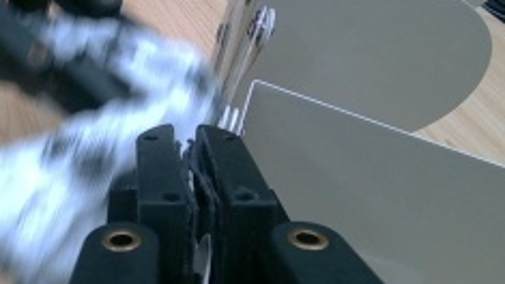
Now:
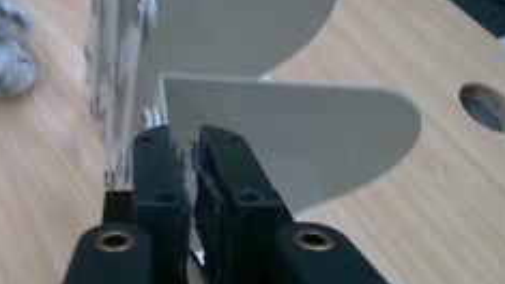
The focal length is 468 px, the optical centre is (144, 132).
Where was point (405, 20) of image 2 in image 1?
out of view
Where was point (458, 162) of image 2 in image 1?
out of view
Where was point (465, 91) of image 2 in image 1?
out of view
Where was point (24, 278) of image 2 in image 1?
out of view
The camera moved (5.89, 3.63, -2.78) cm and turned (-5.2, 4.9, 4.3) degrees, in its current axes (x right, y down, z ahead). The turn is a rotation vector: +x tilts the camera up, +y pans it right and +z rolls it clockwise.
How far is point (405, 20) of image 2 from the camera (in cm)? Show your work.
Match in image 1: out of view, so can't triangulate
Depth ≈ 41.2 cm
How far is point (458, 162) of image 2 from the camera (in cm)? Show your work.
Match in image 1: out of view, so can't triangulate
Depth ≈ 33.0 cm
